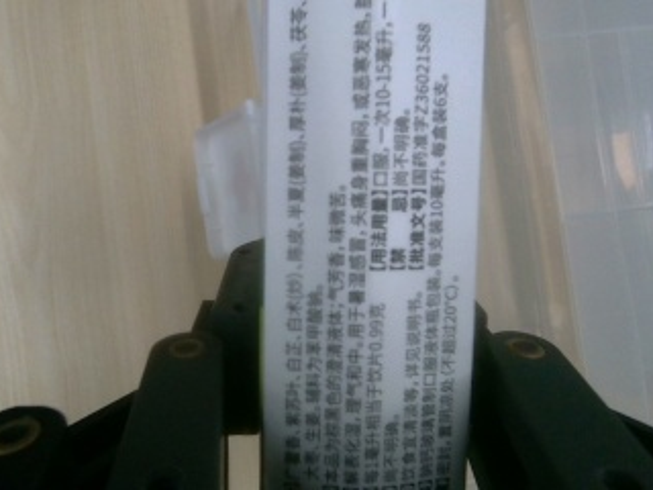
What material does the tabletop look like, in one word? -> Wood
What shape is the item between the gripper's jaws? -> A long rectangular box
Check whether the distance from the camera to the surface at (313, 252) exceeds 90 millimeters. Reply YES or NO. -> NO
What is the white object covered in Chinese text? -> It is a medicine box.
